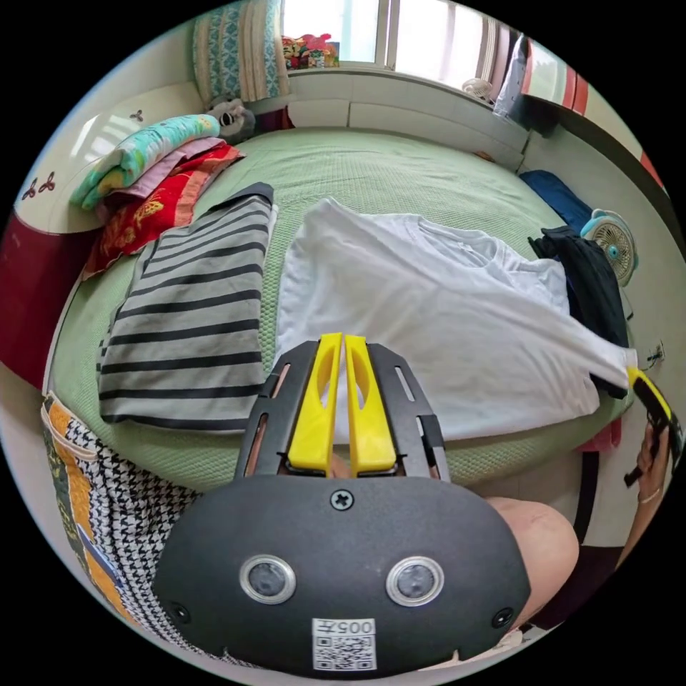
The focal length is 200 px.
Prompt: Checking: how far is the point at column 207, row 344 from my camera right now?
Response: 0.221 metres.

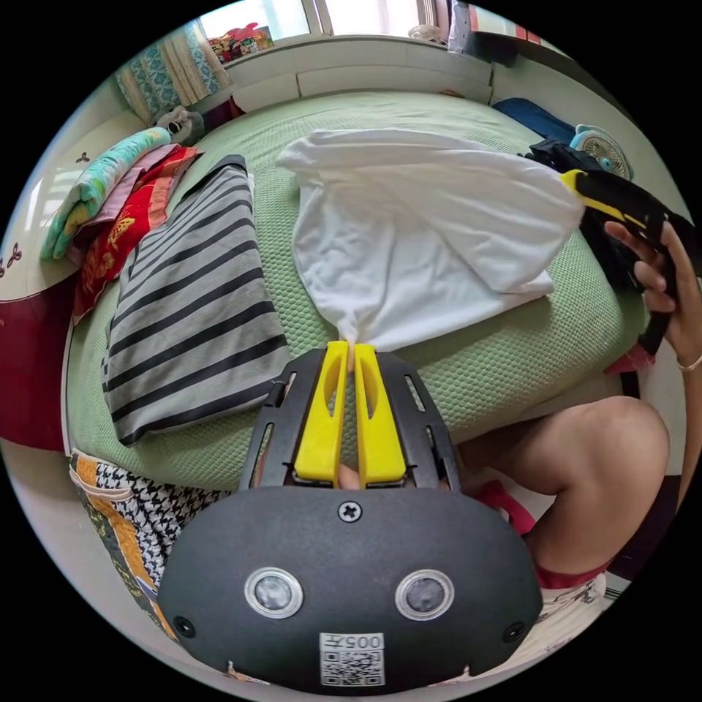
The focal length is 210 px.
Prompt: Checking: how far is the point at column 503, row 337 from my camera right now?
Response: 0.205 metres.

